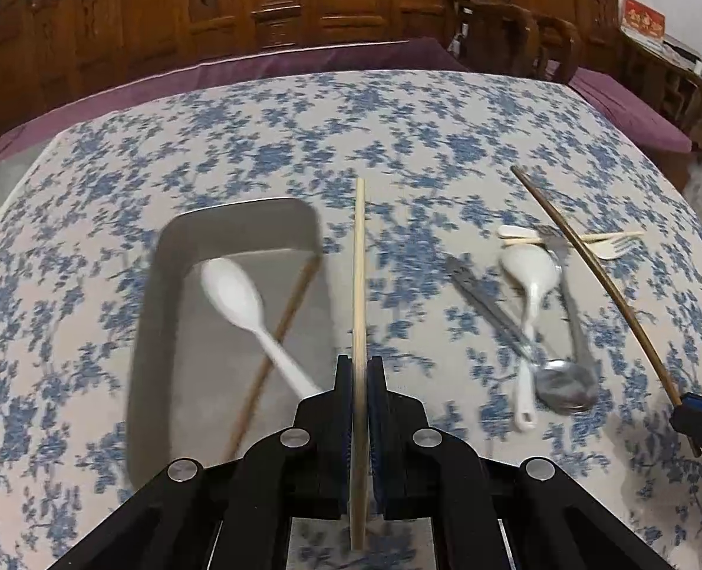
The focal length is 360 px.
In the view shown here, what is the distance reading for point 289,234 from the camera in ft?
0.933

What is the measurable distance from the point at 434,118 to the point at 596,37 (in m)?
1.305

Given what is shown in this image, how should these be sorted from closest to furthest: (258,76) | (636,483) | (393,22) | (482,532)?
(482,532) < (636,483) < (258,76) < (393,22)

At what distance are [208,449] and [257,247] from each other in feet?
0.537

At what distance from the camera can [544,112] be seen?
49.1 centimetres

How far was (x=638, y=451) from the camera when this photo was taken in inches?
7.24

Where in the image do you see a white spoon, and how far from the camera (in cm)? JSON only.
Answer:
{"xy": [237, 294], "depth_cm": 25.7}

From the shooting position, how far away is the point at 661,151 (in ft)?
2.428

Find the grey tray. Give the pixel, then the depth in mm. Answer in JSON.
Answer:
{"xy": [148, 288], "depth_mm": 215}

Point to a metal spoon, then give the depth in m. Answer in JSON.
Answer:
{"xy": [566, 388], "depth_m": 0.217}

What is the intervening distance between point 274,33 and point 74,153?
32.76 inches

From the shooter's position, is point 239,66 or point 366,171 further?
point 239,66

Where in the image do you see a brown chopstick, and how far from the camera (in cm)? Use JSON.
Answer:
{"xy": [277, 336], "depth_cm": 25.0}

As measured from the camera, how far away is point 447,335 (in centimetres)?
25.3

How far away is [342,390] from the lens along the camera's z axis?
0.101m

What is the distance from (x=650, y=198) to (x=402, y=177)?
35.9cm

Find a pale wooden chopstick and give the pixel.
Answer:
(359,288)

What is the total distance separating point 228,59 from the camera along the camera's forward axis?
95.1 centimetres

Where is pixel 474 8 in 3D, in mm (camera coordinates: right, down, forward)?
(342, -775, 754)

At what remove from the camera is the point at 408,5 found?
943mm

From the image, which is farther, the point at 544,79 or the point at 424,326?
the point at 544,79

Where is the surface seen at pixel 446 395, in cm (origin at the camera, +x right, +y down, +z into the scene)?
(6.2, 7.3, 22.6)
